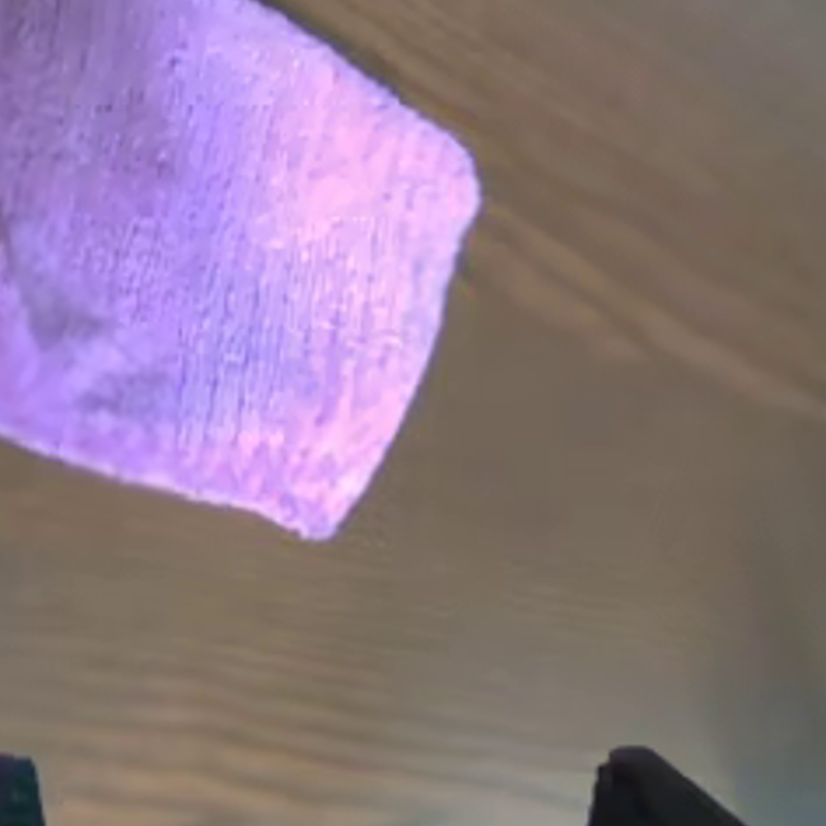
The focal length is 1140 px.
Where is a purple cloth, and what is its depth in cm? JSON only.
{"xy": [166, 309], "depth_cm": 28.4}
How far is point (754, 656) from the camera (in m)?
0.503
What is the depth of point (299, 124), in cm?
29.8
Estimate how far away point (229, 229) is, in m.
0.292
